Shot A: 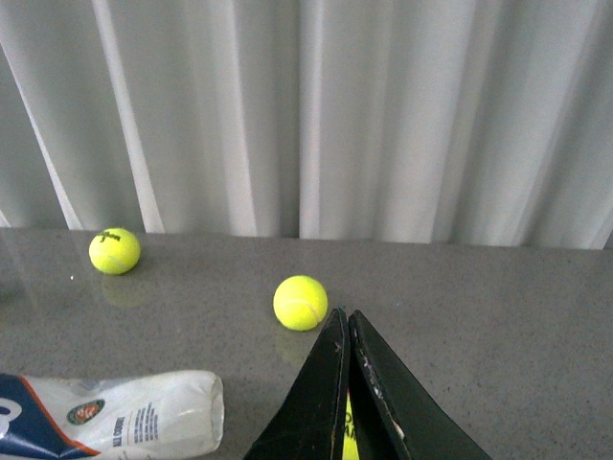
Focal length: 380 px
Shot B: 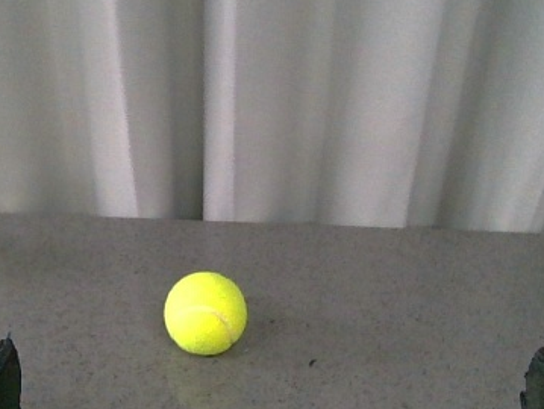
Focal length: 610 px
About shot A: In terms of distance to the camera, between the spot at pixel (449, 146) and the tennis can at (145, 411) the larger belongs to the spot at pixel (449, 146).
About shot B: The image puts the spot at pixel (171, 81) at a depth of 639 millimeters.
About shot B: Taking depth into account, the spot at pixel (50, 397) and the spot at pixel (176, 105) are 341 millimeters apart.
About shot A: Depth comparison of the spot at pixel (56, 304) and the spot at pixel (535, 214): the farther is the spot at pixel (535, 214).
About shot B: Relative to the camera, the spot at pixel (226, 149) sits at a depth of 653 millimeters.
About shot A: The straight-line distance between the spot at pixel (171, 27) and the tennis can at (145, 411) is 486 millimeters.
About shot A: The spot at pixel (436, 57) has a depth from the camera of 519 millimeters.
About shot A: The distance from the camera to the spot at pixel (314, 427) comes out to 62 millimeters.
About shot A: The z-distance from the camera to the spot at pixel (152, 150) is 602 millimeters.
